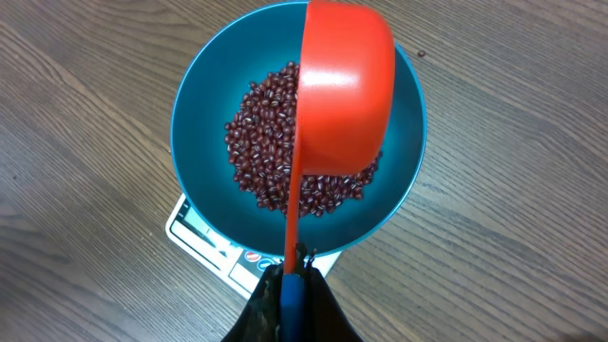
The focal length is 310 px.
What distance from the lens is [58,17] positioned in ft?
1.178

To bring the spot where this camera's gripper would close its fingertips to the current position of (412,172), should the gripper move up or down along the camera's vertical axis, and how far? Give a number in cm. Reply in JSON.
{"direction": "up", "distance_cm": 3.3}

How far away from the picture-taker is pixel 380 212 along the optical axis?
0.199 m

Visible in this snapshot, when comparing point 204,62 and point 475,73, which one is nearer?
point 204,62

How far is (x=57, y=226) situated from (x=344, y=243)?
0.330m

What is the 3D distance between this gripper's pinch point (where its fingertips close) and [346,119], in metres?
0.053

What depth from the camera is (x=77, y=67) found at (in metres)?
0.349

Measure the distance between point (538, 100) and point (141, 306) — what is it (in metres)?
0.426

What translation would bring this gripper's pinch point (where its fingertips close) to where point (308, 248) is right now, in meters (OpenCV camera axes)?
(0.005, 0.016, 0.105)

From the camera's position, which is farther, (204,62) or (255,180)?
(255,180)

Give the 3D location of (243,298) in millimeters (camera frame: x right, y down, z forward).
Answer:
(-56, 125, 296)

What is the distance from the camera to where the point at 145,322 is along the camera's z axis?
0.310 meters

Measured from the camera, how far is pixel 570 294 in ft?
0.833

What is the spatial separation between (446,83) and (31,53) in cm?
46.3

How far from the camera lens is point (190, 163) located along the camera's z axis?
221 millimetres

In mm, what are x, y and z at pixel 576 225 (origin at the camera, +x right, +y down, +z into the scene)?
(232, 47, 257)

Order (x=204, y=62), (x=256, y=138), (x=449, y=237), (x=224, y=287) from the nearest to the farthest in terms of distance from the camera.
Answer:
(x=204, y=62), (x=256, y=138), (x=449, y=237), (x=224, y=287)

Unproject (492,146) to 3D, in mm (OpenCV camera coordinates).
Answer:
(170, -20, 273)

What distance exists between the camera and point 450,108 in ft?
0.922

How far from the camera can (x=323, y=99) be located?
9.8 cm

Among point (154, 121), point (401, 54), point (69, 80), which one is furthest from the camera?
point (69, 80)

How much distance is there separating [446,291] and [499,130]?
150mm

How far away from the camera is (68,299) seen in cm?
32.6

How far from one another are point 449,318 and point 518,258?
0.078 m

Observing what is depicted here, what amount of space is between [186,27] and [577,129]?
387 millimetres

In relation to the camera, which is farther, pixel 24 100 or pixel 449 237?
pixel 24 100

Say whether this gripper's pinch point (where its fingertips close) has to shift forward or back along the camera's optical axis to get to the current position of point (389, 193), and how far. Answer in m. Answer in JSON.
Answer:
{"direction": "forward", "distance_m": 0.117}
